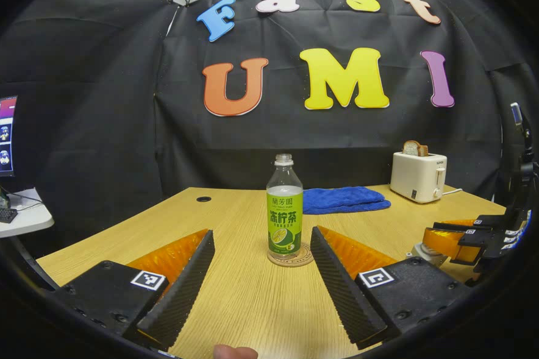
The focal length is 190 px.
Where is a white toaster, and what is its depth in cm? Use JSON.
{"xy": [419, 171], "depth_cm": 40.8}
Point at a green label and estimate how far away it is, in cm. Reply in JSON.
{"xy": [283, 205], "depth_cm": 26.7}
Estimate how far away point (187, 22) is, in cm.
83.3
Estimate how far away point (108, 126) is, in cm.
60.1
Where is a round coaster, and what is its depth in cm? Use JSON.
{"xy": [305, 258], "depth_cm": 26.8}
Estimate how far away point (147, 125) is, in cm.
75.0
